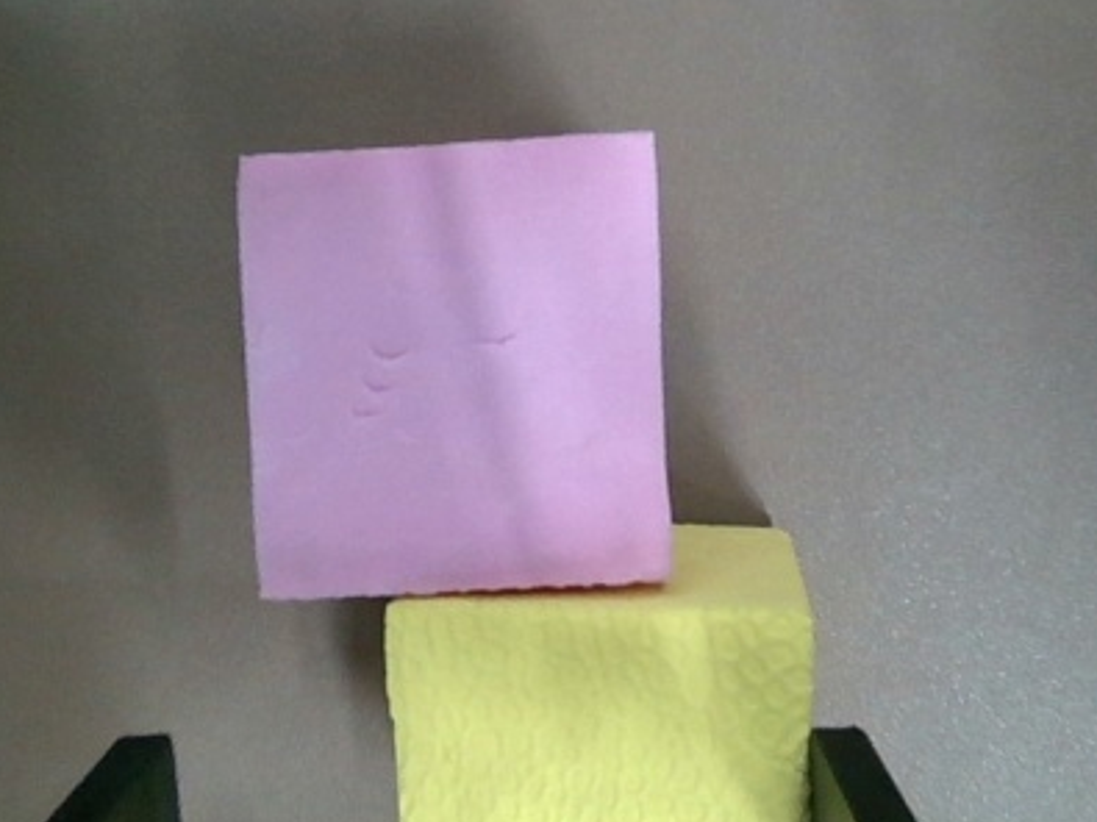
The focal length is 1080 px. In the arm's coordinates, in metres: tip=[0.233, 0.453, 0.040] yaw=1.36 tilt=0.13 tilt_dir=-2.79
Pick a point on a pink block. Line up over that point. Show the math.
Pink block: at (454, 367)
Going straight down, the gripper lands at: (496, 745)
Error right in the image ~ -0.004 m
Error up in the image ~ 0.057 m
Image right, in the arm's axes = (cos(yaw), sin(yaw)) = (cos(1.36), sin(1.36)) = (0.209, 0.978)
Image up, in the arm's axes = (-sin(yaw), cos(yaw)) = (-0.978, 0.209)
Move = error right * image right + error up * image up = -0.004 * (0.209, 0.978) + 0.057 * (-0.978, 0.209) = (-0.057, 0.008) m
New position = tip + move = (0.233, 0.453) + (-0.057, 0.008) = (0.176, 0.461) m
Distance to move = sqrt((-0.057)**2 + 0.008**2) = 0.058 m
Already lined up (within 0.02 m)? 0.058 >= 0.02, so no
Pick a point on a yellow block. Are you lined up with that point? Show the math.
Yellow block: at (604, 795)
Going straight down, the gripper lands at: (496, 745)
Error right in the image ~ 0.017 m
Error up in the image ~ -0.003 m
Image right, in the arm's axes = (cos(yaw), sin(yaw)) = (cos(1.36), sin(1.36)) = (0.209, 0.978)
Image up, in the arm's axes = (-sin(yaw), cos(yaw)) = (-0.978, 0.209)
Move = error right * image right + error up * image up = 0.017 * (0.209, 0.978) + (-0.003) * (-0.978, 0.209) = (0.006, 0.016) m
New position = tip + move = (0.233, 0.453) + (0.006, 0.016) = (0.239, 0.469) m
Distance to move = sqrt(0.006**2 + 0.016**2) = 0.017 m
Lined up (within 0.02 m)? 0.017 < 0.02, so yes
